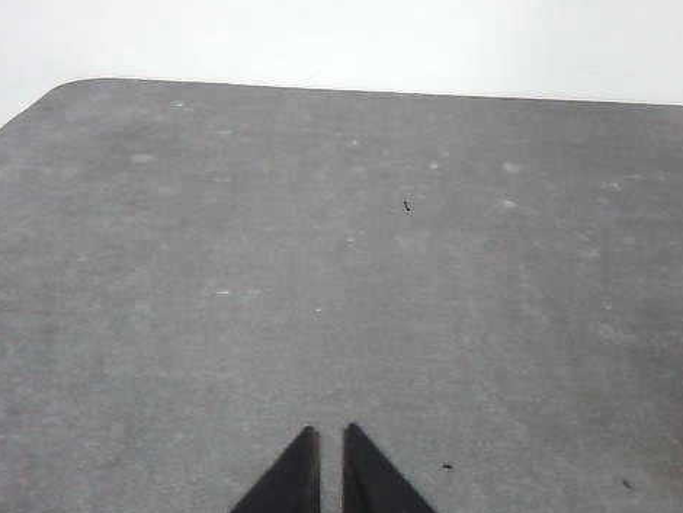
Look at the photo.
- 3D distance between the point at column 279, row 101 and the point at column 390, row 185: 22.5 cm
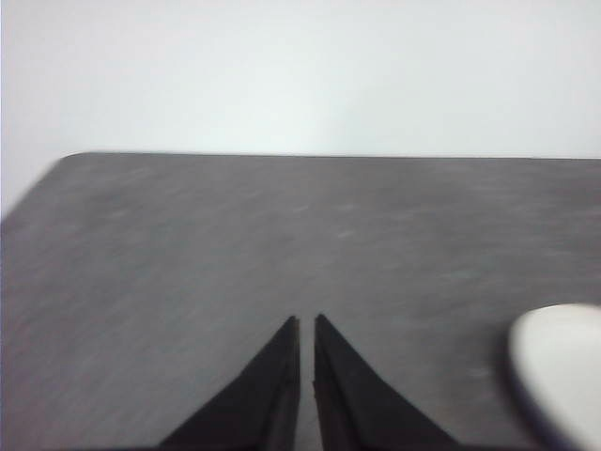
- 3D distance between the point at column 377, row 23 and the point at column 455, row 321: 48.4 cm
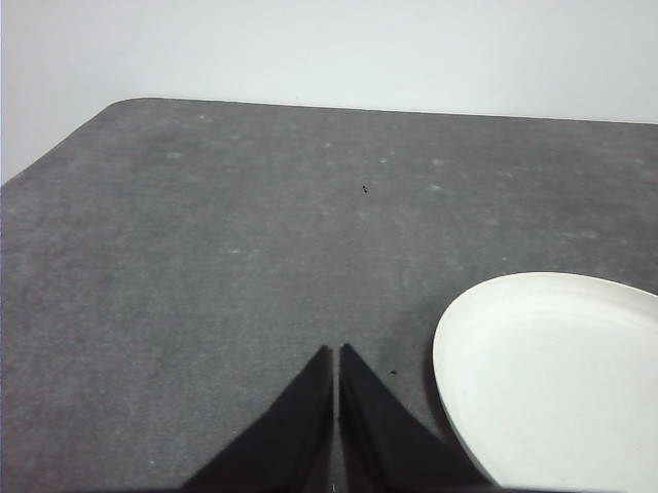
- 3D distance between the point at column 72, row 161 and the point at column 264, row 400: 39.0 cm
